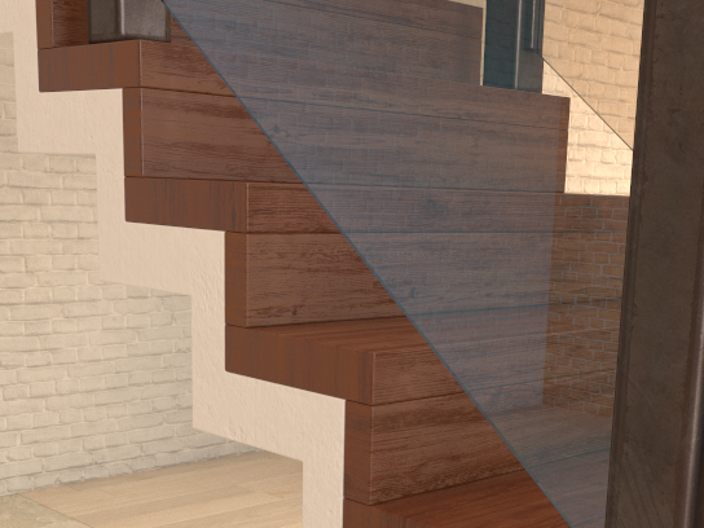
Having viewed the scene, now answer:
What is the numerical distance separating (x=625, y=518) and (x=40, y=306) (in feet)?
15.3

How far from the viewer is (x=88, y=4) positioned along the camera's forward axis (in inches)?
71.2

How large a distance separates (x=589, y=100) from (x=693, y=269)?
0.74ft

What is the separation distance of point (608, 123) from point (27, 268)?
457 centimetres

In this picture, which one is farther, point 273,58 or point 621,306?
point 273,58

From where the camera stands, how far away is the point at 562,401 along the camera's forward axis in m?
1.19

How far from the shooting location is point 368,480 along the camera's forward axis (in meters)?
1.36

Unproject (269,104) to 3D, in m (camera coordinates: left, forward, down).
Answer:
(0.11, 1.55, -0.21)

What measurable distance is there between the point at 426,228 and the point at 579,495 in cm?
36

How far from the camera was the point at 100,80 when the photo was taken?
1775 mm

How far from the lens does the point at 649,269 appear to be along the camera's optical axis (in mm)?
1066

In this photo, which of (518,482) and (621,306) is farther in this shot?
(518,482)

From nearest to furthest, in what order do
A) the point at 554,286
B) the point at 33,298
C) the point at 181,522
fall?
the point at 554,286
the point at 181,522
the point at 33,298

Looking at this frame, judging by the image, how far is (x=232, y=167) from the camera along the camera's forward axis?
181 centimetres

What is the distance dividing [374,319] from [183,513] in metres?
3.65

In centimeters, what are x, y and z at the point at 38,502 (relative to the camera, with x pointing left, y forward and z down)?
(144, 522, 110)

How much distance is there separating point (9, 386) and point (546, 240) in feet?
14.9

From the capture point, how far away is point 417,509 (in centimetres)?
135

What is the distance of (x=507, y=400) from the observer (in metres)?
1.25

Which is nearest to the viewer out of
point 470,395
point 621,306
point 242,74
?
point 621,306

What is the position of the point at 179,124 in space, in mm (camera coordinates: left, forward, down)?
(251, 1741, -199)

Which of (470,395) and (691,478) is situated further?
(470,395)

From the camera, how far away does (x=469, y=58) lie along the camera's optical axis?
129cm
